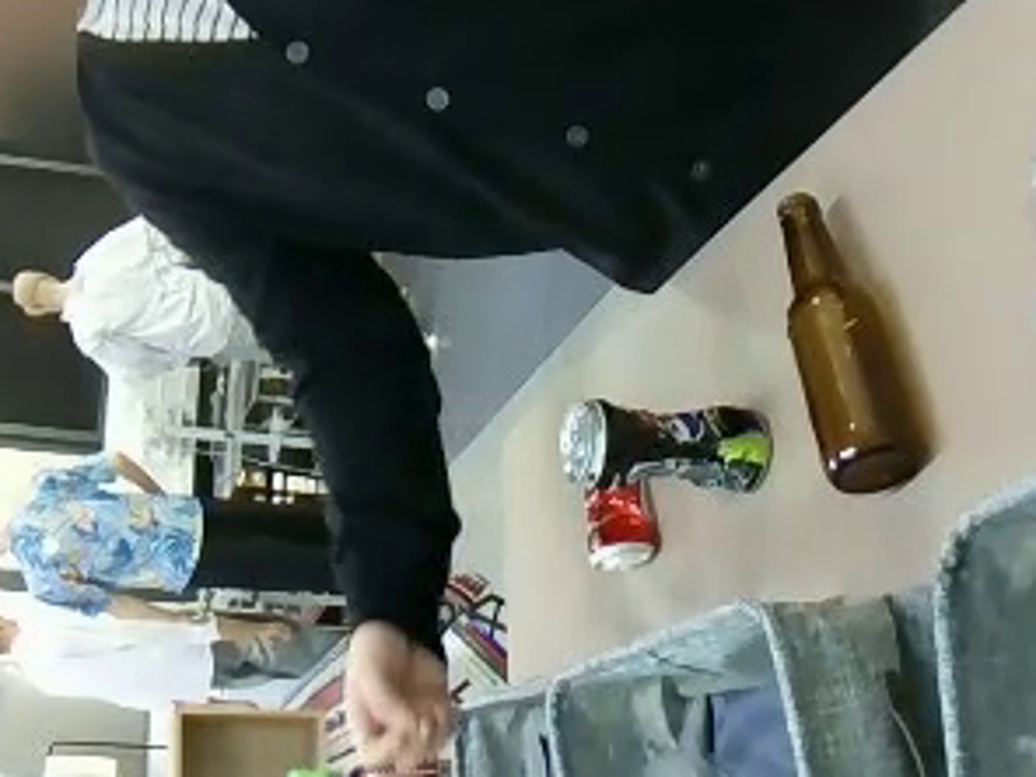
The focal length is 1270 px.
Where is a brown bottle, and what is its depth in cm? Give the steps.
Pixel: (859, 397)
Edge pixels: (795, 357), (884, 328)
Size in pixels = √((884 − 795)² + (357 − 328)²) = 94 px
Real size ≈ 5.3 cm
Distance from the camera = focal length × real size ÷ size in pixels = 1270 × 5.3 ÷ 94 = 71.6 cm
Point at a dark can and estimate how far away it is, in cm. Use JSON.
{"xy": [610, 446], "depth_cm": 83.3}
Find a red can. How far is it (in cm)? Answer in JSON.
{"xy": [624, 533], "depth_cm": 96.2}
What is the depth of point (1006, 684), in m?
0.524
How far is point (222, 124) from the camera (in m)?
0.825
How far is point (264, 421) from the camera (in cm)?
478.5
